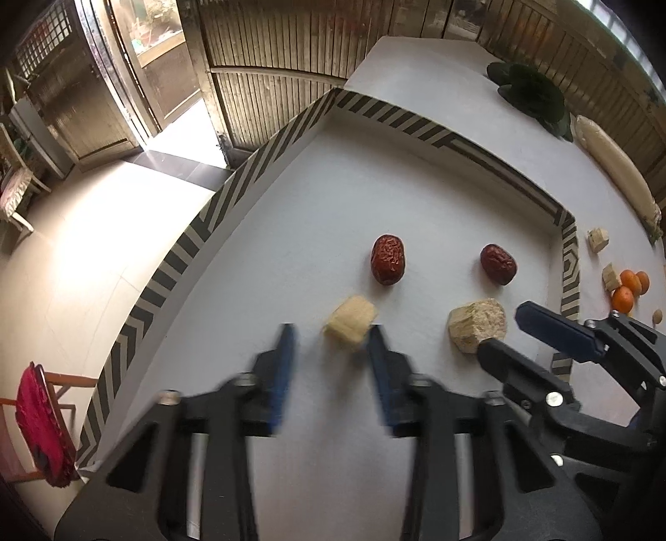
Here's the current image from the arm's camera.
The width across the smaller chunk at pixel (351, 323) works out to 0.017 metres.
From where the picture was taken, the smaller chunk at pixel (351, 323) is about 0.108 metres away.
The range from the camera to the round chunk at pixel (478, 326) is 0.114 metres.
